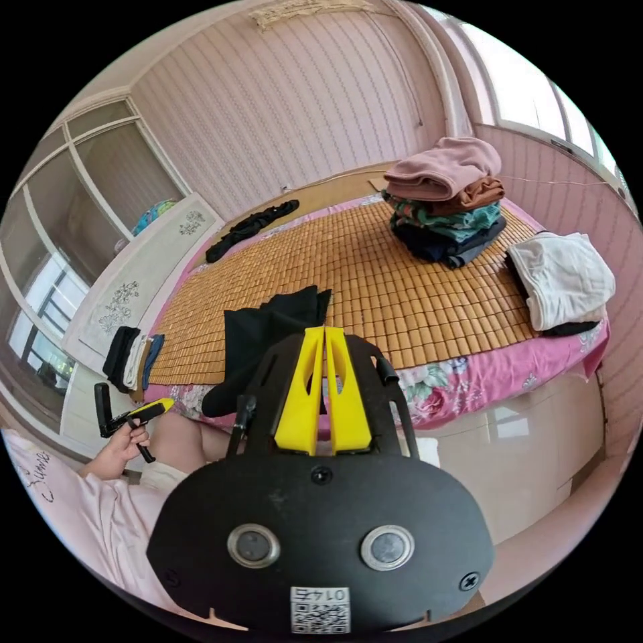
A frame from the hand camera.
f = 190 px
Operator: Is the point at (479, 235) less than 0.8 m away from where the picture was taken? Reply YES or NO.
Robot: YES
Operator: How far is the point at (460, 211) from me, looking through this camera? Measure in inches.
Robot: Approximately 12.4 in.
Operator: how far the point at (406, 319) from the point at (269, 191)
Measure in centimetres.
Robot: Approximately 179.8 cm.
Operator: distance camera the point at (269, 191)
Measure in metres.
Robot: Roughly 1.451 m.
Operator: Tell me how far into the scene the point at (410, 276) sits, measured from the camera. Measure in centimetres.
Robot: It's roughly 42.3 cm from the lens.
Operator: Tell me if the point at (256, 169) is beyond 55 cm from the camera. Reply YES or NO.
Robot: YES
